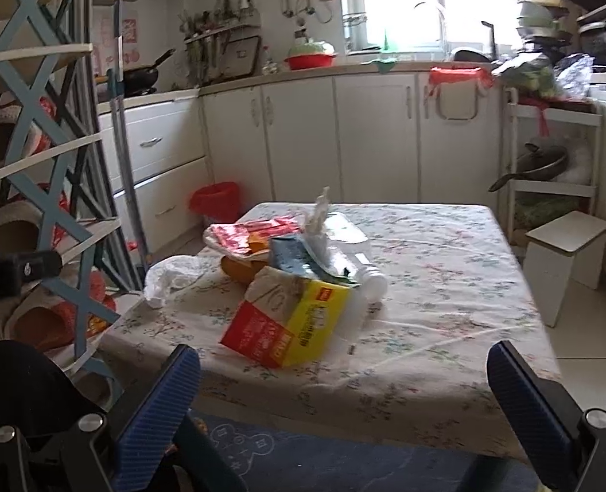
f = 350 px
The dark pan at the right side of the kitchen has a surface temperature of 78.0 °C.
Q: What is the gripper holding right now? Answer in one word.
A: Nothing
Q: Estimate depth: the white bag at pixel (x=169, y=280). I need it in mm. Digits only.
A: 500
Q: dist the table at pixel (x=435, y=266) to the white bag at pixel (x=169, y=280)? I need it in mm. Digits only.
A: 384
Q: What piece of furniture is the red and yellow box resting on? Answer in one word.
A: Table
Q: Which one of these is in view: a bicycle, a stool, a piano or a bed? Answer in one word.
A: Stool
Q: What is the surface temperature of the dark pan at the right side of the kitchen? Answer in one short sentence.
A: The pan's surface temperature is 78.0 °C.
